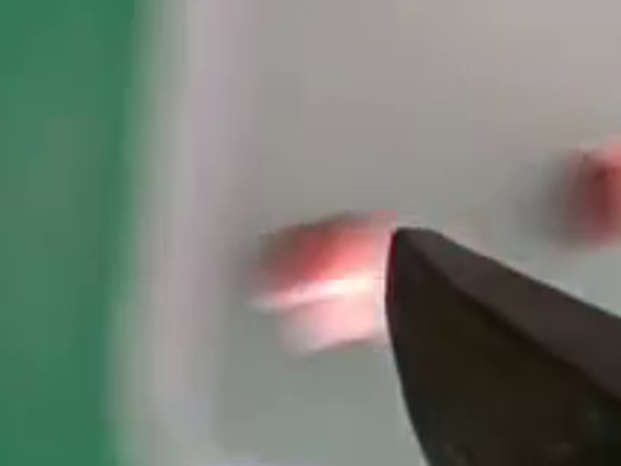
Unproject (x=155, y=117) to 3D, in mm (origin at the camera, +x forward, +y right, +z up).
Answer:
(241, -39, 29)

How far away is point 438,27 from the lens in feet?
0.909

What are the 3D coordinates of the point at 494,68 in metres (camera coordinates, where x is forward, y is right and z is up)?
(0.281, 0.049, 0.047)

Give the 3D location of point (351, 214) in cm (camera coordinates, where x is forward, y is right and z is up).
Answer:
(25.6, 0.9, 0.5)

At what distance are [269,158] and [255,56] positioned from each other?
1.10 inches

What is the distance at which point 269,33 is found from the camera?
0.257m

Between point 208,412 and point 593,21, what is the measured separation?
0.160 m

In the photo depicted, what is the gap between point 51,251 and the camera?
0.226m

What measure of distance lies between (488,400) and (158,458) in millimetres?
150

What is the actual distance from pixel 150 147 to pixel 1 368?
0.217 feet

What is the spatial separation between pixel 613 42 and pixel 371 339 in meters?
0.117

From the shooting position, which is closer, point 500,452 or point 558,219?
point 500,452

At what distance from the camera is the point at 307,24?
0.858 feet

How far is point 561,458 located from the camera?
0.083 meters

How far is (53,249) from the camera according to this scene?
0.227 meters

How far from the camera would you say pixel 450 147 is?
0.271 m

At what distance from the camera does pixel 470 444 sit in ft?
0.317

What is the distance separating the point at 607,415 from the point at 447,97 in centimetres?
20.4

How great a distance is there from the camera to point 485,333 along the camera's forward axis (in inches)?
3.61
